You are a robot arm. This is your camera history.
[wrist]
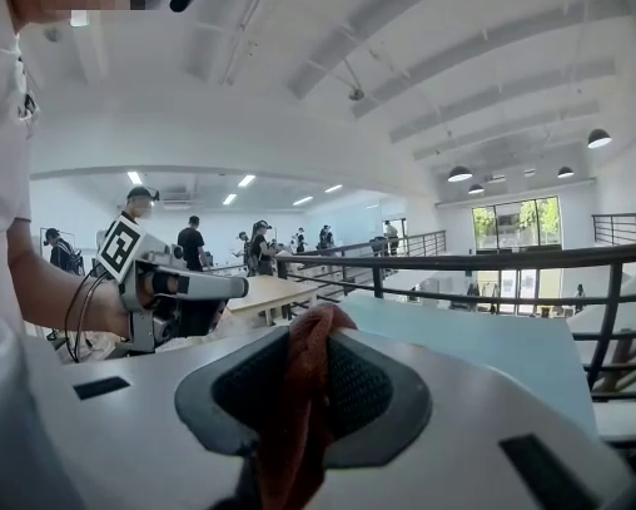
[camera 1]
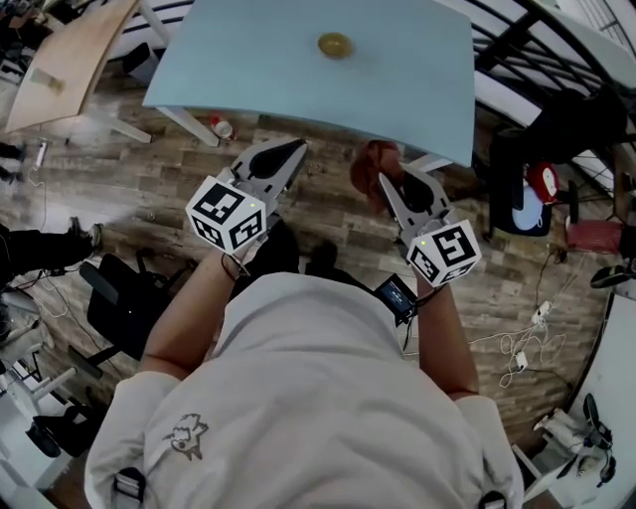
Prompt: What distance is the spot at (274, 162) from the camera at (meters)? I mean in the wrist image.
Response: Somewhere near 2.44 meters.

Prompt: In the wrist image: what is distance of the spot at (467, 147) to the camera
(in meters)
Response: Close to 4.52 meters.

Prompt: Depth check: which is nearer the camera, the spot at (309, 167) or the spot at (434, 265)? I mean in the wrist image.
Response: Pretty sure it's the spot at (434, 265).

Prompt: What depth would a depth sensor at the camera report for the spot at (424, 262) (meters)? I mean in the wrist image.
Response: Somewhere near 1.09 meters.

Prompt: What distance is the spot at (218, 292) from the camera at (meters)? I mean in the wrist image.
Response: About 0.19 meters from the camera.

